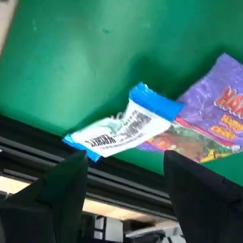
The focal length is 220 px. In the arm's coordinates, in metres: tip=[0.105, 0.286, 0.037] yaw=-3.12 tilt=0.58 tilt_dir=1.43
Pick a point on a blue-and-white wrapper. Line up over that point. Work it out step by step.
Blue-and-white wrapper: pixel (121, 125)
Going straight down, the gripper lands at: (131, 120)
Offset right in the image: about -0.006 m
Offset up in the image: about -0.009 m
Image right, in the arm's axes = (cos(yaw), sin(yaw)) = (cos(-3.12), sin(-3.12)) = (-1.000, -0.022)
Image up, in the arm's axes = (-sin(yaw), cos(yaw)) = (0.022, -1.000)
Move = offset right * image right + offset up * image up = -0.006 * (-1.000, -0.022) + (-0.009) * (0.022, -1.000) = (0.006, 0.009) m
Goal = tip + move = (0.105, 0.286) + (0.006, 0.009) = (0.111, 0.295) m
Length of the move = sqrt(0.006^2 + 0.009^2) = 0.011 m
Already lined up (within 0.02 m)? 0.011 < 0.02, so yes
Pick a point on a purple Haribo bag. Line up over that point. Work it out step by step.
Purple Haribo bag: pixel (235, 117)
Going straight down, the gripper lands at: (131, 120)
Offset right in the image: about 0.060 m
Offset up in the image: about 0.001 m
Image right, in the arm's axes = (cos(yaw), sin(yaw)) = (cos(-3.12), sin(-3.12)) = (-1.000, -0.022)
Image up, in the arm's axes = (-sin(yaw), cos(yaw)) = (0.022, -1.000)
Move = offset right * image right + offset up * image up = 0.060 * (-1.000, -0.022) + 0.001 * (0.022, -1.000) = (-0.060, -0.002) m
Goal = tip + move = (0.105, 0.286) + (-0.060, -0.002) = (0.045, 0.284) m
Length of the move = sqrt((-0.060)^2 + (-0.002)^2) = 0.060 m
Already lined up (within 0.02 m)? 0.060 >= 0.02, so no
